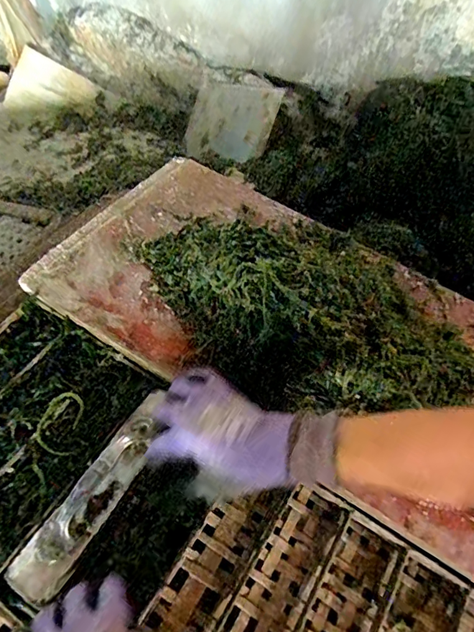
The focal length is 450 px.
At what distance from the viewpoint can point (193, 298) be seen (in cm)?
51.5

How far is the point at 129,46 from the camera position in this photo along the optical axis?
116.4cm

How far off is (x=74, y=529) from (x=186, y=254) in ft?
1.002

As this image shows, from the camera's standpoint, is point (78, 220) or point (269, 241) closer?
point (269, 241)

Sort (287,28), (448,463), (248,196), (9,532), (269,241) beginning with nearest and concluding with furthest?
1. (448,463)
2. (9,532)
3. (269,241)
4. (248,196)
5. (287,28)

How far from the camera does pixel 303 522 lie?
450 millimetres

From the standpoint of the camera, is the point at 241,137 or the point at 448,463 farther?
the point at 241,137

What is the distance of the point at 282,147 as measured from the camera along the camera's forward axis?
3.429ft

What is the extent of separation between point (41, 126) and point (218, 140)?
54.3 cm

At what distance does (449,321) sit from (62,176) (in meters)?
0.957

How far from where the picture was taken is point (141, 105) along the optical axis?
1314mm

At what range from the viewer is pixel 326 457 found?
1.168 feet

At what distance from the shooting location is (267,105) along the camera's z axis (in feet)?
3.425

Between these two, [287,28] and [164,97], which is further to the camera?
[164,97]

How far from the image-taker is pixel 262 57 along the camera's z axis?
1084 millimetres

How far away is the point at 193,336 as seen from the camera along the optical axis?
0.497 meters

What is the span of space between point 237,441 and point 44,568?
0.196 meters

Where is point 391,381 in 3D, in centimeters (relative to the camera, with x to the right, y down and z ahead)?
(15.9, 6.7, 46.4)

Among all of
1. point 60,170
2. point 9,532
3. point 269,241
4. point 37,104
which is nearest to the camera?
point 9,532

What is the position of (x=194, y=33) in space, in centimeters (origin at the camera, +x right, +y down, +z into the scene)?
(-10.6, -70.3, 112.5)

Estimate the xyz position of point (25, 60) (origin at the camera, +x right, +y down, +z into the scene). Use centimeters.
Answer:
(-57.0, -69.1, 121.9)

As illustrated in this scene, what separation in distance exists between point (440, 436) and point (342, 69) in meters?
0.935

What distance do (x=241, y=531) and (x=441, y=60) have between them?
3.104 ft
